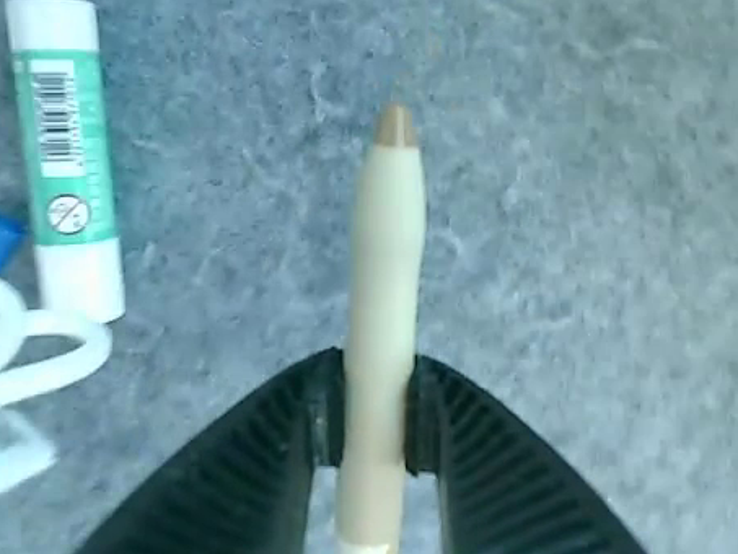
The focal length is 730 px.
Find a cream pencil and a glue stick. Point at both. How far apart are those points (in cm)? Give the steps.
Cream pencil: at (385, 250), depth ≈ 11.6 cm
Glue stick: at (65, 152), depth ≈ 18.3 cm
Offset in the image plane ≈ 8.5 cm
Depth offset = 18.3 - 11.6 = 6.7 cm
Straight-line distance = √(offset in the image plane² + depth offset²) = √(8.5² + 6.7²) = 10.8 cm
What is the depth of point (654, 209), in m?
0.21
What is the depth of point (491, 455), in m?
0.10
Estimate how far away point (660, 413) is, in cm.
22.6
